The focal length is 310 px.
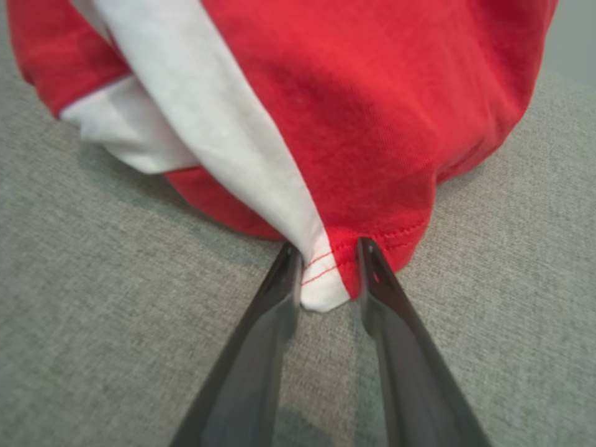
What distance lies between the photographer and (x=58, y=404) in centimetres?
7.7

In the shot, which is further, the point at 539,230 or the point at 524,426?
the point at 539,230

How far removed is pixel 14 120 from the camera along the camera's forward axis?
0.392 feet

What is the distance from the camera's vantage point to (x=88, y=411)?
0.253 feet

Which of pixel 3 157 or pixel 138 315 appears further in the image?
pixel 3 157

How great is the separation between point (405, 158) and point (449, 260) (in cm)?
5.0

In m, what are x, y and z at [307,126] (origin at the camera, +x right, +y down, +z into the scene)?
(0.002, -0.024, 0.074)

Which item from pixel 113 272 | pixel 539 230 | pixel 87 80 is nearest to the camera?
pixel 87 80

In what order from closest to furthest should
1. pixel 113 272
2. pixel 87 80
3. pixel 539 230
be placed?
pixel 87 80 < pixel 113 272 < pixel 539 230

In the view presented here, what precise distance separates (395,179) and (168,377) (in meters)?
0.079

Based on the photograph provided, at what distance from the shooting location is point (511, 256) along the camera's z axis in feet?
0.359

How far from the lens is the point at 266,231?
99mm

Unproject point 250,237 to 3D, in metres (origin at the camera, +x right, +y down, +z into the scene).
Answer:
(-0.016, 0.005, 0.103)

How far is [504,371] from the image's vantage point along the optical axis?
0.090 m

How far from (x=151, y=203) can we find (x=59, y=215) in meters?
0.028

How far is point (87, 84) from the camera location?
0.240 feet

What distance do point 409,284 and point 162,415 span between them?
79mm

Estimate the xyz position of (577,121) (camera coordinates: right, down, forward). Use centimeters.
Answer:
(16.6, -6.0, 16.6)

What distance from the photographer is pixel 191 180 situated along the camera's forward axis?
87 mm

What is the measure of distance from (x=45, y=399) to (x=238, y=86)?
91 mm

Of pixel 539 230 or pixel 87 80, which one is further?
pixel 539 230

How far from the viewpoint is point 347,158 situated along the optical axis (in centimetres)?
7.9

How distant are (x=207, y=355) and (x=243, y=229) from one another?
0.126ft
